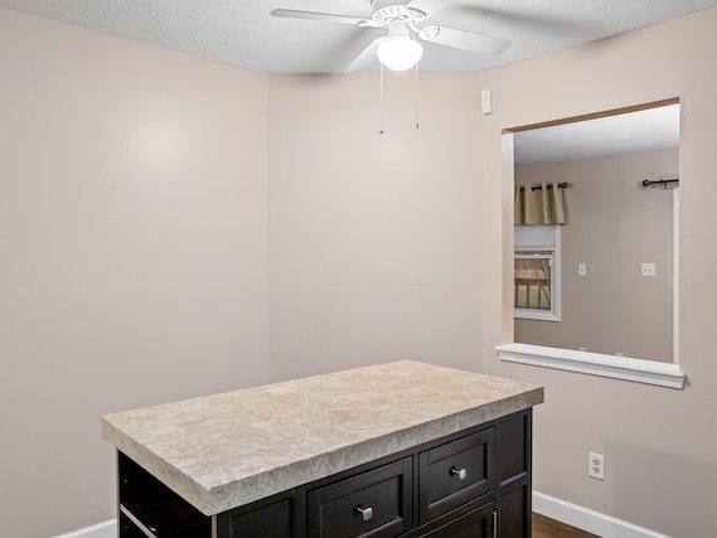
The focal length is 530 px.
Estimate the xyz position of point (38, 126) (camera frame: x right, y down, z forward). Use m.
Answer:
(-1.32, -0.59, 2.20)

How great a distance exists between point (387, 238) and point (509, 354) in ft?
2.90

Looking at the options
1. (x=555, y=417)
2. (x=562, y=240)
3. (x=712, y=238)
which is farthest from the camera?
(x=562, y=240)

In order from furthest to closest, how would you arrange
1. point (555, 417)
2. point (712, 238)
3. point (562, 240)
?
point (562, 240)
point (555, 417)
point (712, 238)

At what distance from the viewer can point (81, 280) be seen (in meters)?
2.31

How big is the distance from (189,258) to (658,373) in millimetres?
2207

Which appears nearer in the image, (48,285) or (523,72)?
(48,285)

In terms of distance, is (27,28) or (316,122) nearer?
(27,28)

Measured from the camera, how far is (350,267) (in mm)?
2910

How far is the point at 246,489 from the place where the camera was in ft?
3.33

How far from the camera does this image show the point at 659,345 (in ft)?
14.7

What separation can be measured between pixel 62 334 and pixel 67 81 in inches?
42.5

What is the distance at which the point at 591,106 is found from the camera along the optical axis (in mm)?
2469

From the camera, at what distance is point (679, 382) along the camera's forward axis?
2.21 metres

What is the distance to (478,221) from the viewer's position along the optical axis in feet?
9.36

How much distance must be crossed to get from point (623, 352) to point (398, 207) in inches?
118

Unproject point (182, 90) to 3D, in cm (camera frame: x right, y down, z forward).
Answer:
(-86, -88, 261)

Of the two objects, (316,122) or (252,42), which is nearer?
(252,42)

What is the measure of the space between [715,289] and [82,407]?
8.82 feet

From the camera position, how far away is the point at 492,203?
2.82 meters

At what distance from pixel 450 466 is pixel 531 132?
9.52ft

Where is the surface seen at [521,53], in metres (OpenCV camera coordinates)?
(0.79, -1.05, 2.59)

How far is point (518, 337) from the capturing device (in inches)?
216
